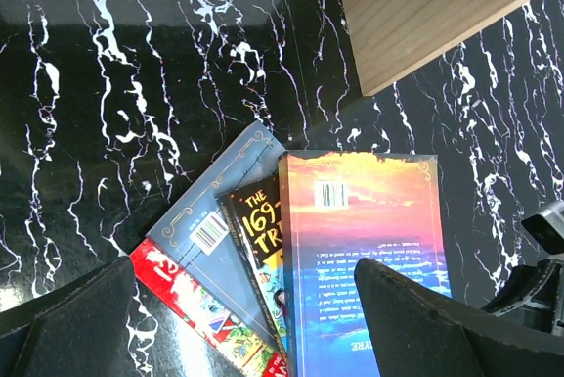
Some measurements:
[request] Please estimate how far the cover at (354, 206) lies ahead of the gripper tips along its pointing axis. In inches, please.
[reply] 5.6
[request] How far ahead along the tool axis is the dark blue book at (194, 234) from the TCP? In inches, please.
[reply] 4.5
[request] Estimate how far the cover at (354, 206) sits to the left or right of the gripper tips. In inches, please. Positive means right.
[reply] +3.5
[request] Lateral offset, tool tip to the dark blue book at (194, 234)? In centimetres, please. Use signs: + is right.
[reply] -4.8
